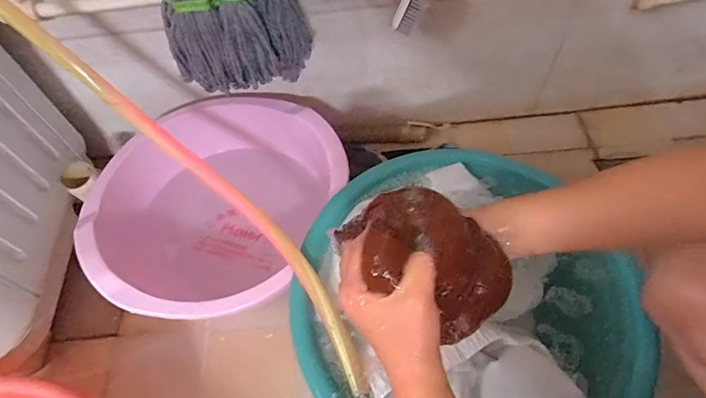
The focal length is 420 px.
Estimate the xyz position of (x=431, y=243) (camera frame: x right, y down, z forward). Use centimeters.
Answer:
(5.7, 3.2, 30.8)

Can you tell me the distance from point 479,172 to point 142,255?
0.518m

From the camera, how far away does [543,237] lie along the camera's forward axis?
14.81 inches

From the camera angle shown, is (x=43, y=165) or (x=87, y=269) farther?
(x=43, y=165)

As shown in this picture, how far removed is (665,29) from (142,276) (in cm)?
96.7

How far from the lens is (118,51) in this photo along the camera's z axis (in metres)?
0.690

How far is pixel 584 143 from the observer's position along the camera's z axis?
2.803 feet

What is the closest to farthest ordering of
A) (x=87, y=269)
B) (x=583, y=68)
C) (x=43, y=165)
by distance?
1. (x=87, y=269)
2. (x=43, y=165)
3. (x=583, y=68)

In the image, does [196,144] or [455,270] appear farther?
[196,144]

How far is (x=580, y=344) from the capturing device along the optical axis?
0.497m

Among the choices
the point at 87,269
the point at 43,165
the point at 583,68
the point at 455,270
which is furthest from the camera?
the point at 583,68

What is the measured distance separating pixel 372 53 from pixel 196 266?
1.555ft

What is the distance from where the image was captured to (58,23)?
0.634m

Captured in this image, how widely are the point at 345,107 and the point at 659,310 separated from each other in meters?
0.600

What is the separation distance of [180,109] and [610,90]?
84.0 cm

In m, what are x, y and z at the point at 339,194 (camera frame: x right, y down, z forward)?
(-0.020, -0.007, 0.608)

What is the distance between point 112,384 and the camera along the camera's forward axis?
2.009 feet

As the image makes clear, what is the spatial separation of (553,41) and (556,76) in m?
0.085

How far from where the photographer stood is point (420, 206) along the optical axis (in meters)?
0.329

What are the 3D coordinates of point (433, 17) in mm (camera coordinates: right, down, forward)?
(132, -296, 687)

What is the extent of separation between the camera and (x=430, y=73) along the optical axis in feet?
2.588

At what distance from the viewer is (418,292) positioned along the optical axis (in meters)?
0.295
